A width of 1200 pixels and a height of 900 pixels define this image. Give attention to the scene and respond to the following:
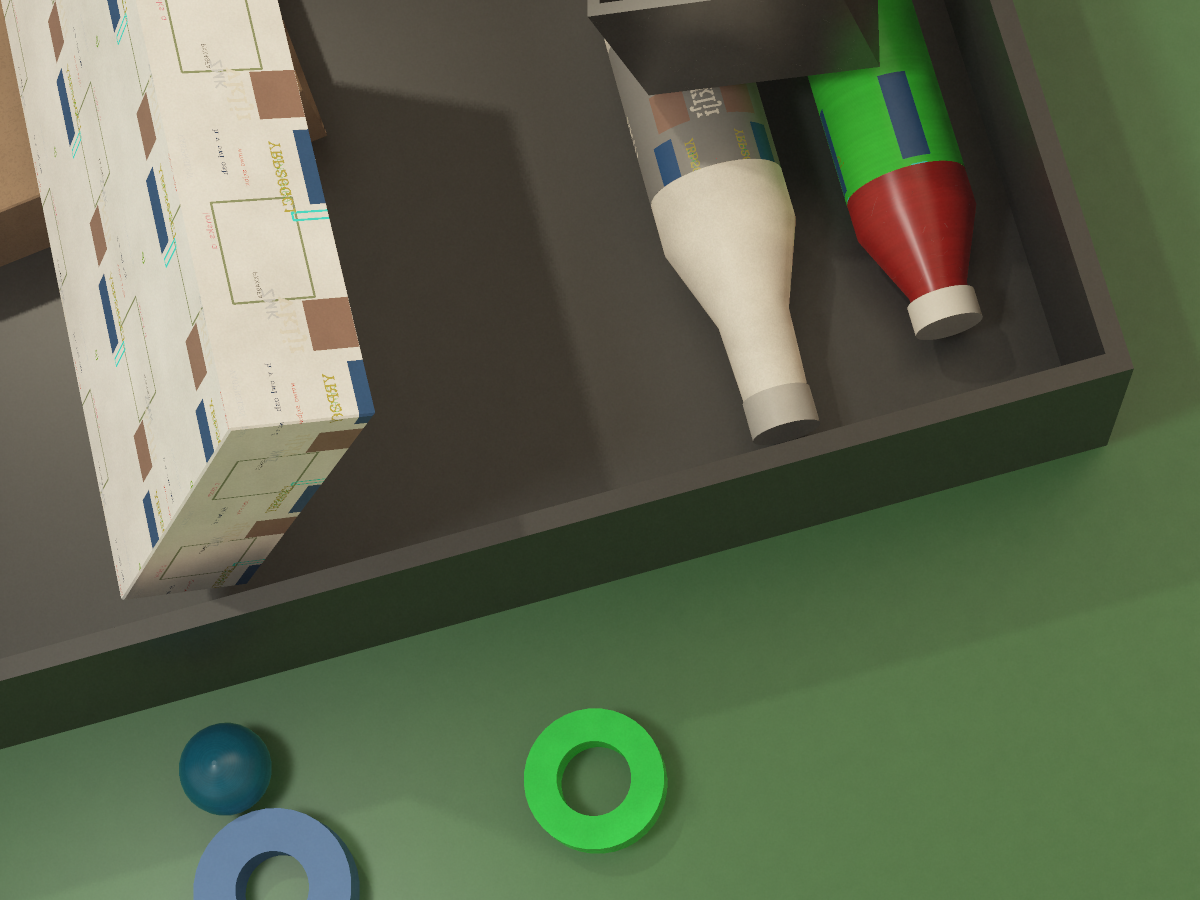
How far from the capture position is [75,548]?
1162mm

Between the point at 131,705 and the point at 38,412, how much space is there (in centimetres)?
14.8

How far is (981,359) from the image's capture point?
1141mm

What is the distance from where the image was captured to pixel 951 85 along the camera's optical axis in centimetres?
117.5

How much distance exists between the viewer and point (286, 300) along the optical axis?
92.6cm

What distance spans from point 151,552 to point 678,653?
24.4 centimetres

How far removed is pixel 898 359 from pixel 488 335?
0.185m

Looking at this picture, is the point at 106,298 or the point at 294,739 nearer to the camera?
the point at 106,298

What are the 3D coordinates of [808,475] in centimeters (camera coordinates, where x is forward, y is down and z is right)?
(104.4, 1.0, 8.4)

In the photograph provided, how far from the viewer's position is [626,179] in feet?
3.870

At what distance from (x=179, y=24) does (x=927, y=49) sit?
359mm

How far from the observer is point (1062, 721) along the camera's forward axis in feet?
3.612

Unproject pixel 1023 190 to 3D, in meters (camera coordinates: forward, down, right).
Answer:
(1.108, -0.111, 0.182)

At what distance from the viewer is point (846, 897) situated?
109.2cm

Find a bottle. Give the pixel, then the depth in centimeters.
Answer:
(904,173), 111.0 centimeters

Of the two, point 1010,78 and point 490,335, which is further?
point 490,335

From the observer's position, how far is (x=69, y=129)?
3.471 ft

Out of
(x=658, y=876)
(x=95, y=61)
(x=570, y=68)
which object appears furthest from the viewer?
(x=570, y=68)
